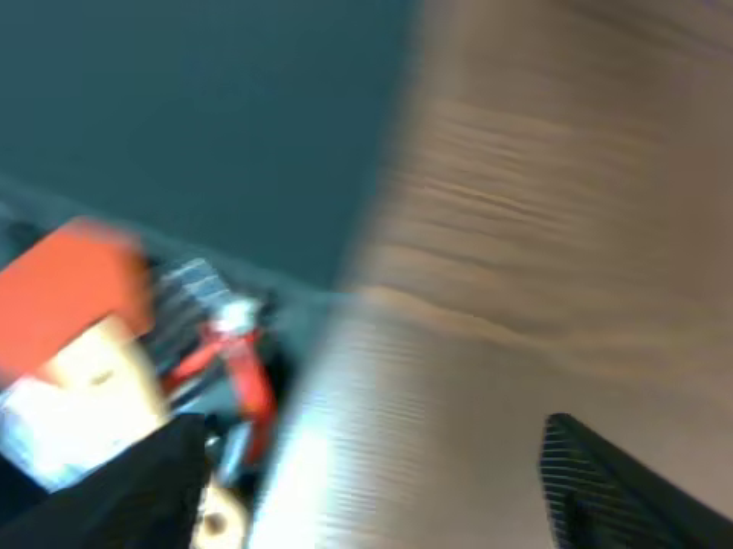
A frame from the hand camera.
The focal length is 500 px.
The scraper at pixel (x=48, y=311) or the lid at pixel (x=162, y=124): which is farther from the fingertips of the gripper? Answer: scraper
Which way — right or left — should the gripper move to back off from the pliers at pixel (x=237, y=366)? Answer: right
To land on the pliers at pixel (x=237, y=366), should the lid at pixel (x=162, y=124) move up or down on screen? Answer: down
